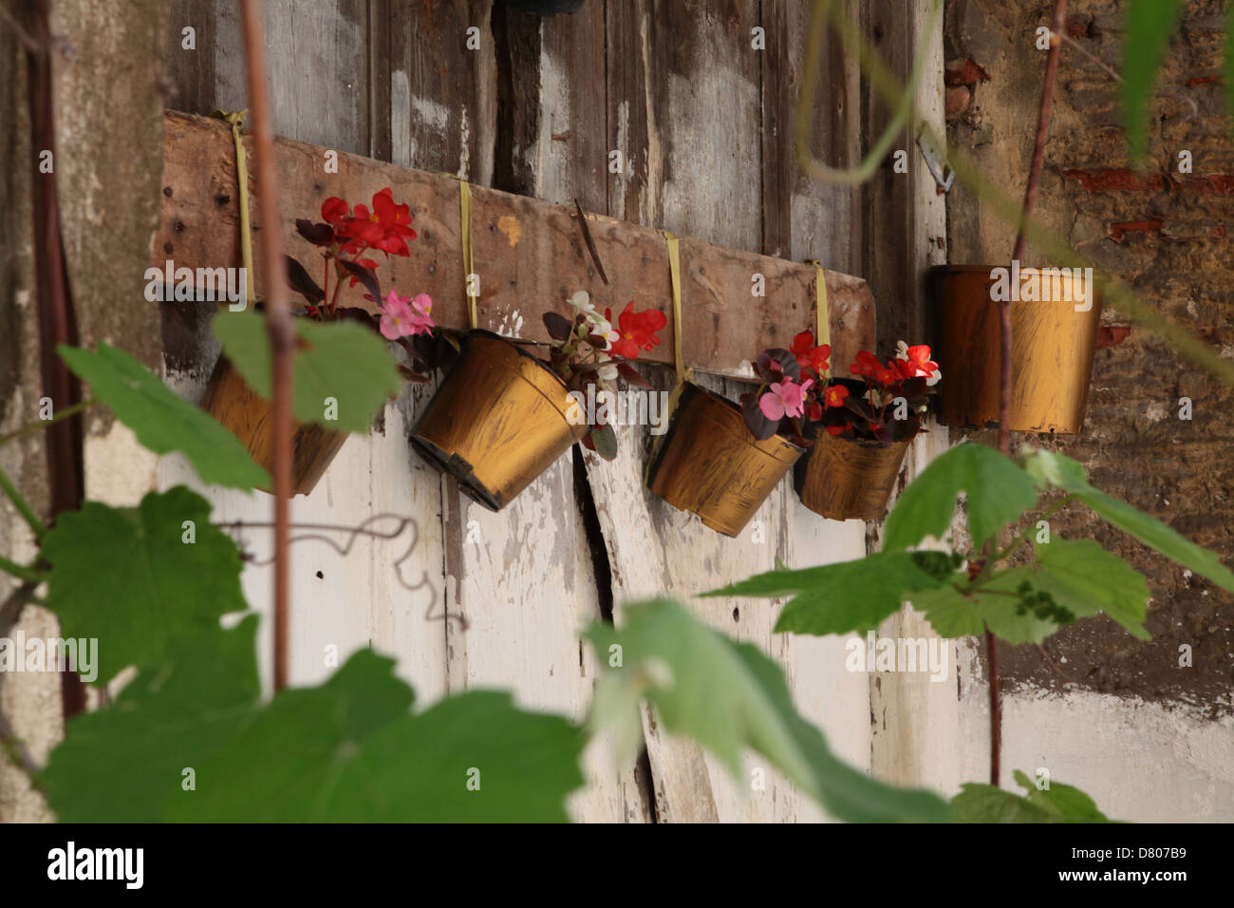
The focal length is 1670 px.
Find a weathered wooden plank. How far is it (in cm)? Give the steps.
Location: (510, 250)
Endpoints: (164, 180), (870, 329)
Size in pixels = √((870 - 164)² + (329 - 180)²) = 722 px
Actual size ≈ 72.6 cm
Distance from the camera = focal length × actual size / size in pixels = 1670 × 72.6 / 722 = 167.9 cm
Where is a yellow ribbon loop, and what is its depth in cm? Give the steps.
Location: (242, 179)
Endpoints: (234, 110), (252, 300)
Size in pixels = √((252 - 234)² + (300 - 110)²) = 191 px
Actual size ≈ 16.5 cm
Distance from the camera = focal length × actual size / size in pixels = 1670 × 16.5 / 191 = 144.3 cm
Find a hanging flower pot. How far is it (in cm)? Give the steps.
Location: (326, 305)
Endpoints: (267, 491), (402, 206)
Size in pixels = √((402 - 267)² + (491 - 206)²) = 315 px
Actual size ≈ 27.2 cm
Distance from the camera = focal length × actual size / size in pixels = 1670 × 27.2 / 315 = 144.2 cm
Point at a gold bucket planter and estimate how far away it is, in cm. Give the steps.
Location: (496, 420)
Endpoints: (468, 494), (523, 351)
Size in pixels = √((523 - 468)² + (494 - 351)²) = 153 px
Actual size ≈ 14.5 cm
Distance from the camera = focal length × actual size / size in pixels = 1670 × 14.5 / 153 = 158.3 cm
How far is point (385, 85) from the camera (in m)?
1.64
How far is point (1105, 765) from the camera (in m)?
2.24
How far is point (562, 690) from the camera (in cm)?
177.3
